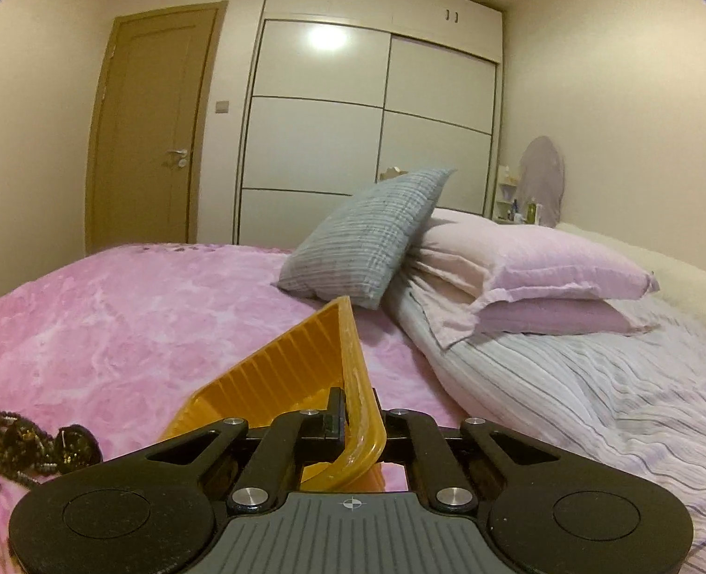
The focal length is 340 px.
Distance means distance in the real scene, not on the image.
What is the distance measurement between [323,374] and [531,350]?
0.252m

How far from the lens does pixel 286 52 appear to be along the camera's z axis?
192.3 centimetres

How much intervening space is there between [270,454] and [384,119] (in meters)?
2.406

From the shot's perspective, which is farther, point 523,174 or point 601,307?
point 523,174

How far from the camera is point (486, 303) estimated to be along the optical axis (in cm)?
42.4

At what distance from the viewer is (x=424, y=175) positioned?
0.790 metres

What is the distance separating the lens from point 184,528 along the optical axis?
0.136ft

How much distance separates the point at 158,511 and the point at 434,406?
44.1cm

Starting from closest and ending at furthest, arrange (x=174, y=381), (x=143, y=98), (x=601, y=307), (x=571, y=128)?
1. (x=174, y=381)
2. (x=601, y=307)
3. (x=571, y=128)
4. (x=143, y=98)

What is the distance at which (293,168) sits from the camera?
2.149m

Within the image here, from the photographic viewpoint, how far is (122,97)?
5.758ft

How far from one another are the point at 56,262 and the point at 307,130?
187.8 cm

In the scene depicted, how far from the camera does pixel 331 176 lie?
220.5 cm

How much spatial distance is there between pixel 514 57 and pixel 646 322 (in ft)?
7.785

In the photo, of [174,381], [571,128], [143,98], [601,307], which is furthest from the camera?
[143,98]

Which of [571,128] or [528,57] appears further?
[528,57]

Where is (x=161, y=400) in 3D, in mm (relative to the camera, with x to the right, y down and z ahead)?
(-242, 139, 374)

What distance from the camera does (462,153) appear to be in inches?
90.91

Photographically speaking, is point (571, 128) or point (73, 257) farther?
point (73, 257)

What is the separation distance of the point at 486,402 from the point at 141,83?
8.631ft

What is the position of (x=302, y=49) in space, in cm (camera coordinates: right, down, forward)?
(-33.7, -160.9, 193.1)

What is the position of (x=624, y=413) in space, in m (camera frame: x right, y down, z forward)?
(0.284, 0.125, 0.263)

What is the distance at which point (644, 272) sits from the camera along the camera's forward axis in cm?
52.5
